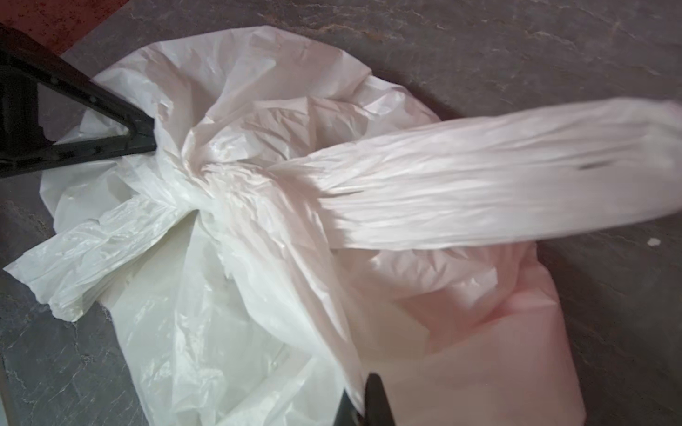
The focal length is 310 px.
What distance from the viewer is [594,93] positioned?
25.1 centimetres

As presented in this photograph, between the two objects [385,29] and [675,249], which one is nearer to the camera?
[675,249]

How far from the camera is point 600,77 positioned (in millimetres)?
255

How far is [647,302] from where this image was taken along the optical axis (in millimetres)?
189

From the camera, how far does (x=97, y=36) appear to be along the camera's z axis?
1.527 ft

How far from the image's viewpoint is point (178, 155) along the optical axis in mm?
164

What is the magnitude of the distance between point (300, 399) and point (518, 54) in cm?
31.8

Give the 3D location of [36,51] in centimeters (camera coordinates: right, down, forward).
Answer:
(-14.7, -7.3, 16.1)

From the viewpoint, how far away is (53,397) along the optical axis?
0.882 feet

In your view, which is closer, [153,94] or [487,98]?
[153,94]

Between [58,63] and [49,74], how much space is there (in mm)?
15

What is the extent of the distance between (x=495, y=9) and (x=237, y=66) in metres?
0.275

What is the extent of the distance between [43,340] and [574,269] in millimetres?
441

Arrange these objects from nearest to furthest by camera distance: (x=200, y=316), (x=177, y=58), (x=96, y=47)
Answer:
(x=200, y=316), (x=177, y=58), (x=96, y=47)

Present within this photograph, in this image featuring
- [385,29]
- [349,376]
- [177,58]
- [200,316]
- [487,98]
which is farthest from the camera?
[385,29]

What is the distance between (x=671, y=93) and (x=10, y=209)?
2.131 ft

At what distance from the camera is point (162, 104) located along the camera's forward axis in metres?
0.172

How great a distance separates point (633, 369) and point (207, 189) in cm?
26.1

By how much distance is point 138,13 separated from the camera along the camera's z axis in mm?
464

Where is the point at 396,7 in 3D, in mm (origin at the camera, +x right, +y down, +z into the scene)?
(63, -210, 345)

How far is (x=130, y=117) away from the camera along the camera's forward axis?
17.3 centimetres

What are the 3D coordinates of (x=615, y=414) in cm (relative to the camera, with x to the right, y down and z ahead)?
(16.3, 11.1, 17.3)

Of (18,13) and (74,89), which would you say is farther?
(18,13)
